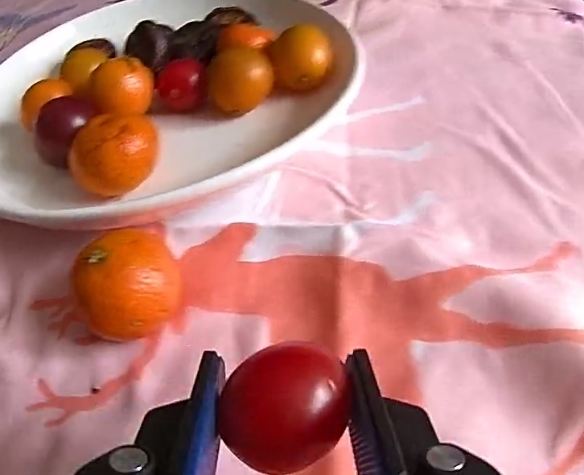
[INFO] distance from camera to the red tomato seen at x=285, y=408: 9.9 cm
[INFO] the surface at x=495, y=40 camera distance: 32.7 cm
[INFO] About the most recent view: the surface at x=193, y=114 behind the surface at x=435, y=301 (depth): 9.7 cm
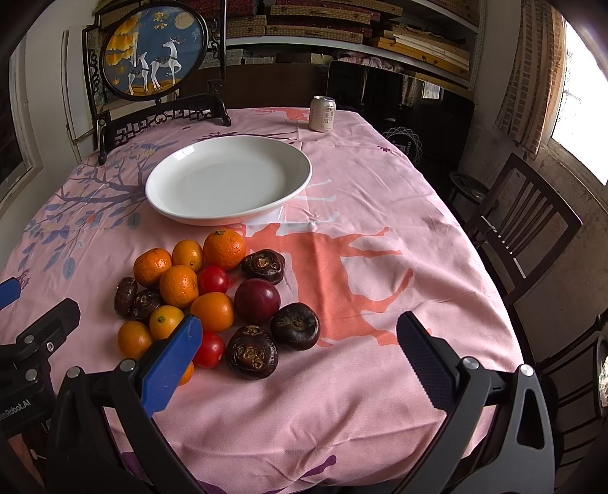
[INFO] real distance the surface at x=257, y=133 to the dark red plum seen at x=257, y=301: 45.1 cm
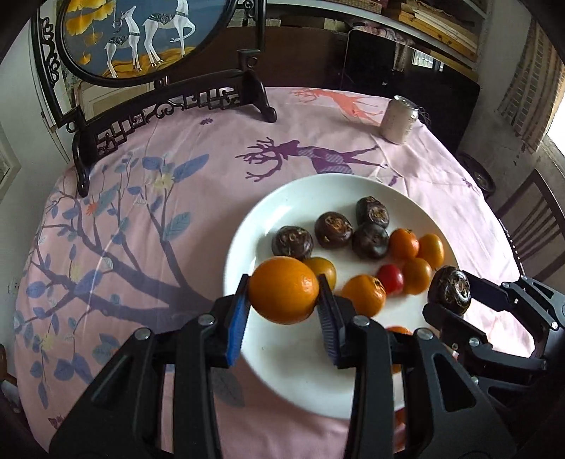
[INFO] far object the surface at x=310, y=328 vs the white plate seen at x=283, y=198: the white plate seen at x=283, y=198
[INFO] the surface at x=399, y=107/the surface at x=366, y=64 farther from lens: the surface at x=366, y=64
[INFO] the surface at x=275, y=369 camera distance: 14.0 cm
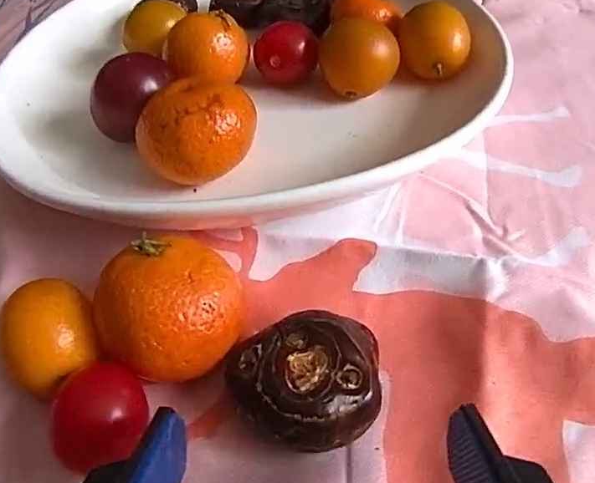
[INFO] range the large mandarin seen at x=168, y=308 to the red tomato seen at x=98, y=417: 3.5 cm
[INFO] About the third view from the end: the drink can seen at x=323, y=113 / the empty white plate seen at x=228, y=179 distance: 31.9 cm
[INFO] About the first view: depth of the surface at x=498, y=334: 17.1 cm
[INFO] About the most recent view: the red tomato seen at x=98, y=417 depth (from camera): 12.1 cm
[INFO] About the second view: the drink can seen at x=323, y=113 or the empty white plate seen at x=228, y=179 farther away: the drink can
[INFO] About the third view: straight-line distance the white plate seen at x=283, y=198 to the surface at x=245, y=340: 14.3 cm
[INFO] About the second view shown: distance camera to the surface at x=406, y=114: 107.3 cm
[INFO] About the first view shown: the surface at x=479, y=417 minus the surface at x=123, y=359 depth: -2.9 cm
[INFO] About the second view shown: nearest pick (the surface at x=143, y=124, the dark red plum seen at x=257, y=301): the dark red plum seen at x=257, y=301
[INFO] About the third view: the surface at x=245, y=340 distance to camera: 14.4 cm
